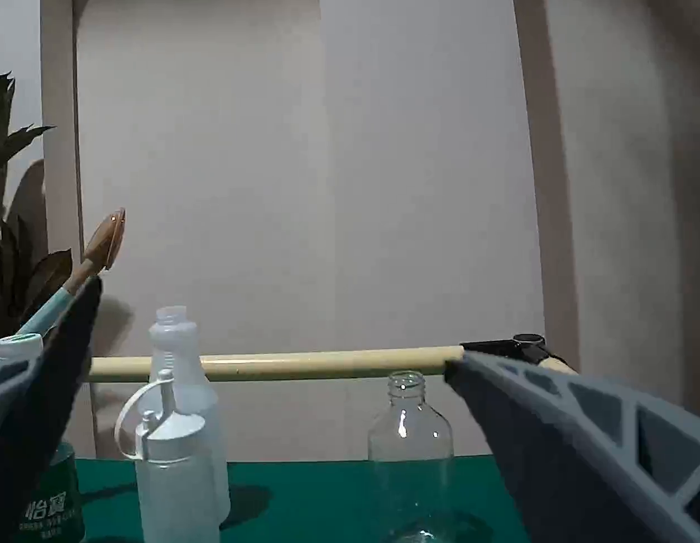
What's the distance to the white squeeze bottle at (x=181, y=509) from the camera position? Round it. 0.35 m, roughly.
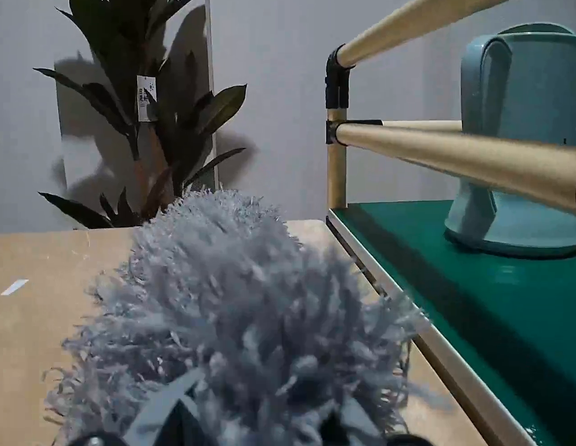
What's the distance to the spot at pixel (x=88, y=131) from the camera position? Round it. 1.37 m, roughly.
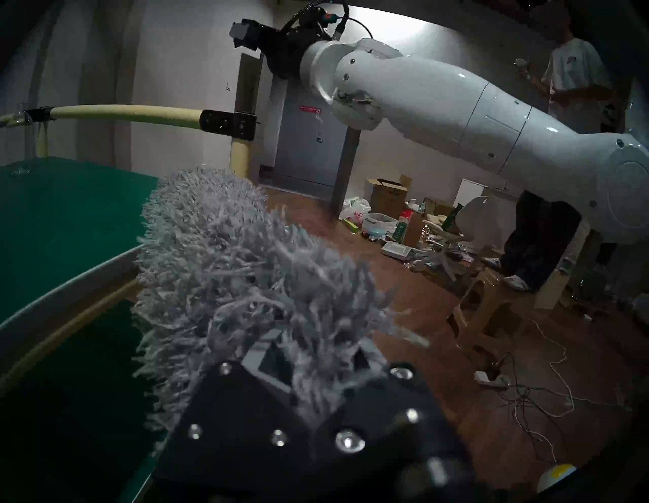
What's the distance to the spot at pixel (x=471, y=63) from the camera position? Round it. 3.00 m, roughly.
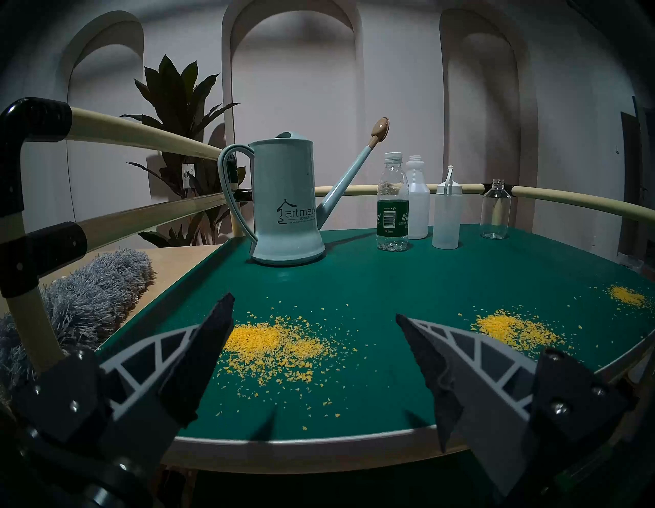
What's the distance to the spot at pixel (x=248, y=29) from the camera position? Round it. 1.34 m, roughly.
